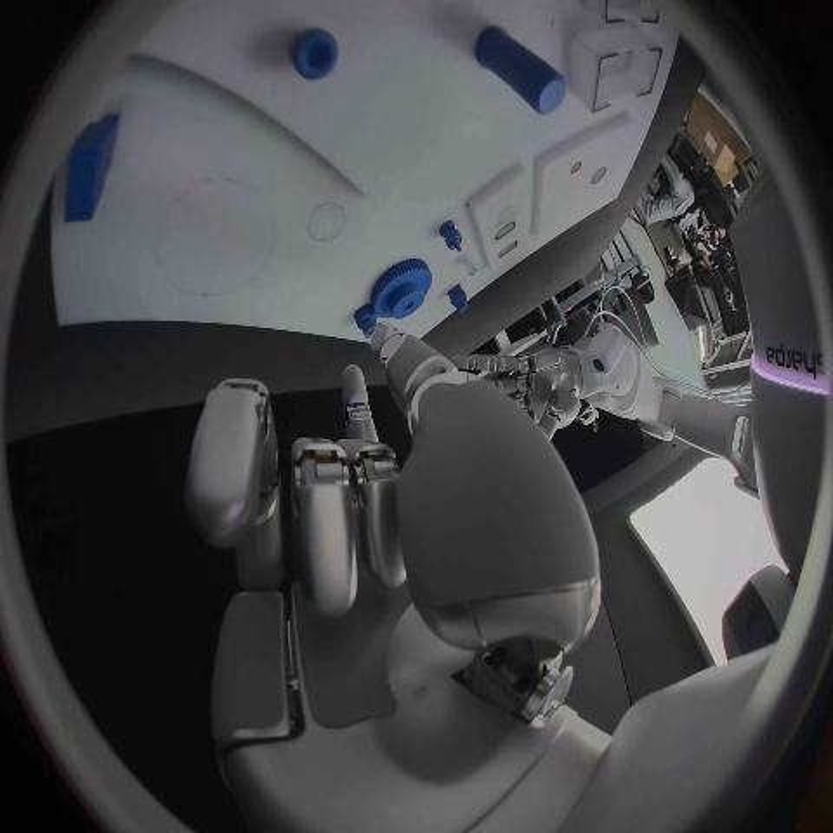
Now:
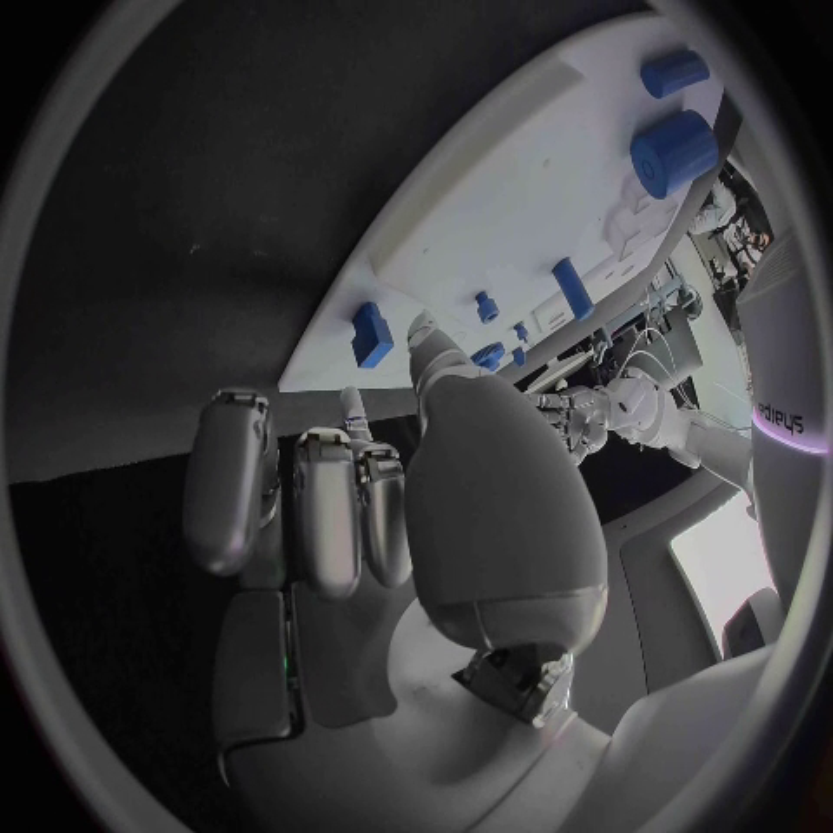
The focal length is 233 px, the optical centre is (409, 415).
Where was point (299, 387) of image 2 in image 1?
[85, 315]
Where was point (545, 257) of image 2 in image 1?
[455, 9]
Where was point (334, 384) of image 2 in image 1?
[133, 307]
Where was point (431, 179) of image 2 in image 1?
out of view
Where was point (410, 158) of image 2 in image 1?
out of view
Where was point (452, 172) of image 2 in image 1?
out of view
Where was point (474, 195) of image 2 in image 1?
out of view
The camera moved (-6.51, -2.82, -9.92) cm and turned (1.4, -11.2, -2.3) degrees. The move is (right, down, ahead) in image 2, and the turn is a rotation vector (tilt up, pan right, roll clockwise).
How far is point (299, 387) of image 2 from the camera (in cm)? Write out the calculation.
Same point in image 1: (85, 315)
Lens distortion: too large to triangulate
Depth ≈ 17.1 cm
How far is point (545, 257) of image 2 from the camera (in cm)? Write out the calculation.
Same point in image 1: (455, 9)
Lens distortion: too large to triangulate
Depth ≈ 12.8 cm
